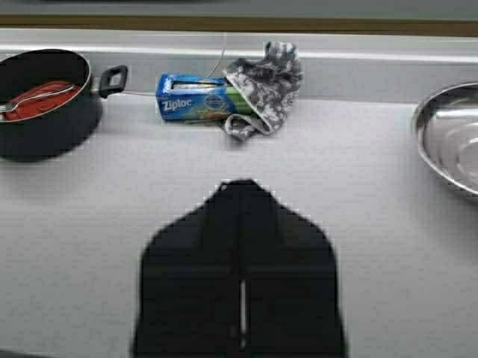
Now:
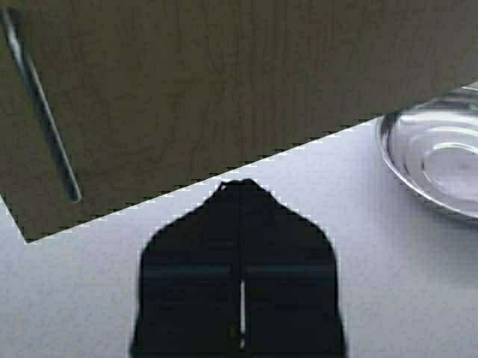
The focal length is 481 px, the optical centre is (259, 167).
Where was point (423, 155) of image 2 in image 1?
[458, 149]
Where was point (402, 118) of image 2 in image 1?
[437, 113]
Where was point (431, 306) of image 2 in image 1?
[459, 288]
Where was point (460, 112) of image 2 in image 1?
out of view
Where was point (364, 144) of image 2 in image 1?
[400, 137]
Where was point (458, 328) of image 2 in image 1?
out of view
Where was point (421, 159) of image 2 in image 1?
[457, 153]
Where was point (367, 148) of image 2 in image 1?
[403, 141]
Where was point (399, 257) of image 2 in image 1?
[430, 242]
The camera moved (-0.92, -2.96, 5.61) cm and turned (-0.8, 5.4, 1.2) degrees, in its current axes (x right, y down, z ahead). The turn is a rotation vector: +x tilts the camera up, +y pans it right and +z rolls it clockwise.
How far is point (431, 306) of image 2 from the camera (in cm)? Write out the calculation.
Match in image 1: (459, 288)
Lens distortion: small
With the camera's turn undone = (459, 288) rotated by (0.8, -5.4, -1.2) degrees = (409, 273)
Shift in y = 273 − 306 = -33 px
Pixels from centre = 273 − 167 = 106 px
Depth = (focal length × move down − pixels from centre × move ahead) / shift = (481 × (-2.96) − 106 × 5.61) / (-33) = (-1423.76 − 594.66) / (-33) = -2018.42 / (-33) = 61.2 cm
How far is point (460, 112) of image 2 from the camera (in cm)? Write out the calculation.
Match in image 1: out of view, so can't triangulate
Depth by eye ≈ 81.3 cm
